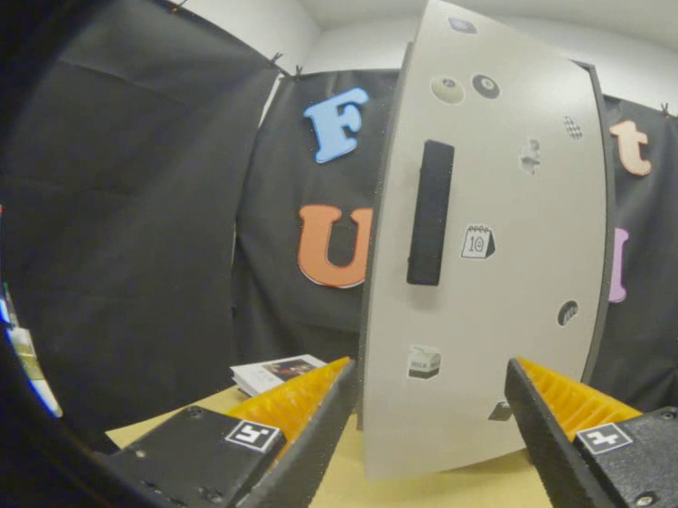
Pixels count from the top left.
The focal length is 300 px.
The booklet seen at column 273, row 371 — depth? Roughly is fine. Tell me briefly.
Approximately 610 mm.
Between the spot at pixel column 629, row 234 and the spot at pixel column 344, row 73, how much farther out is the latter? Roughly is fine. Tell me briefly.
Depth difference is 359 mm.
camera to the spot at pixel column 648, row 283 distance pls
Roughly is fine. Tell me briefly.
646 mm, roughly.
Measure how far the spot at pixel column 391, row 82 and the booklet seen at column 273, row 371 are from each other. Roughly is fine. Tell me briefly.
Around 1133 mm.
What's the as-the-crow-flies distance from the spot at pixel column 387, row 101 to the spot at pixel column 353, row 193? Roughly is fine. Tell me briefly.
Best guess: 416 mm.
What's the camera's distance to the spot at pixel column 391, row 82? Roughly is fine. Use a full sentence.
The spot at pixel column 391, row 82 sits about 975 mm away.
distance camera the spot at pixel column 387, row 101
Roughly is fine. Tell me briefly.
Maybe 967 mm.
